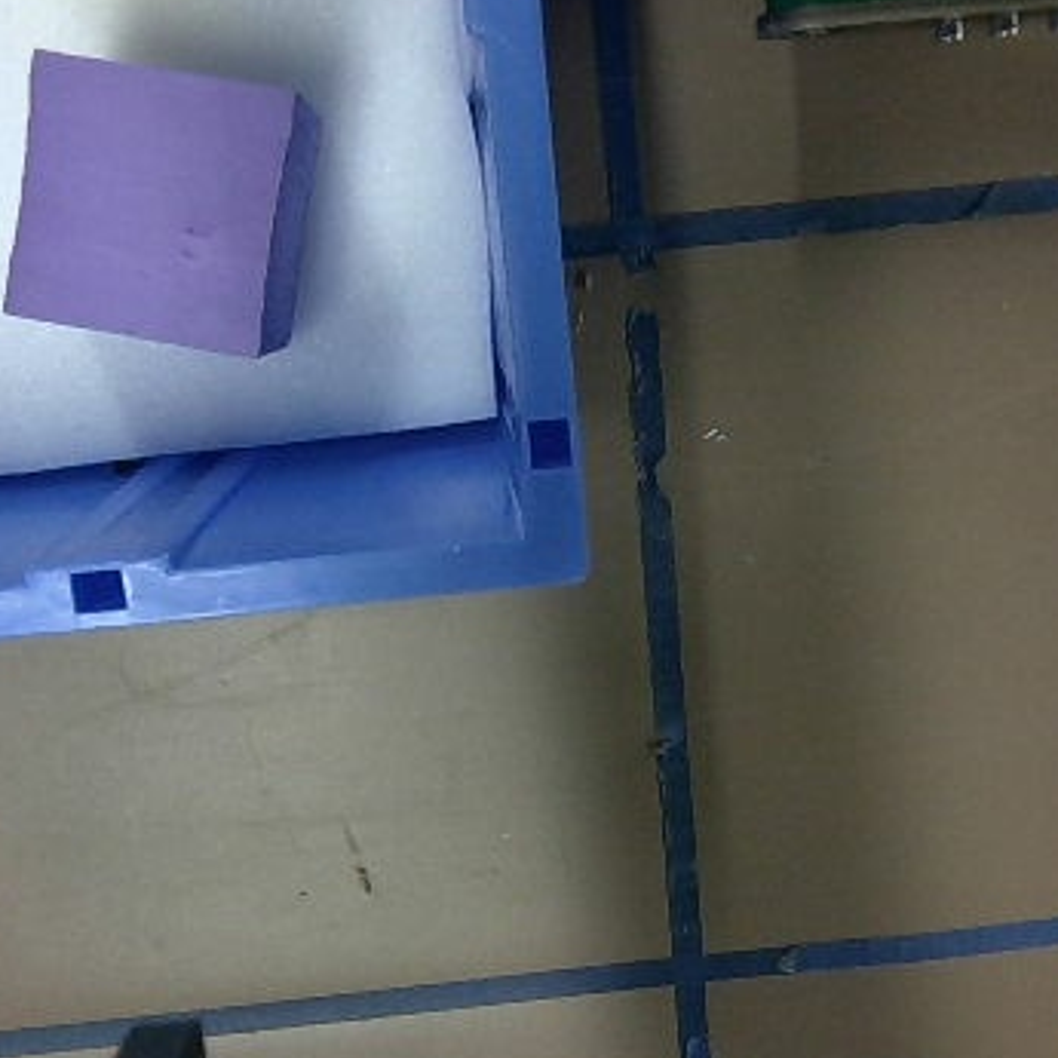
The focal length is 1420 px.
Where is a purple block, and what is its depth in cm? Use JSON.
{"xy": [161, 203], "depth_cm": 31.6}
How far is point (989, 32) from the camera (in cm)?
35.1
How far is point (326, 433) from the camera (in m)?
0.387
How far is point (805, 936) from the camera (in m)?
0.466
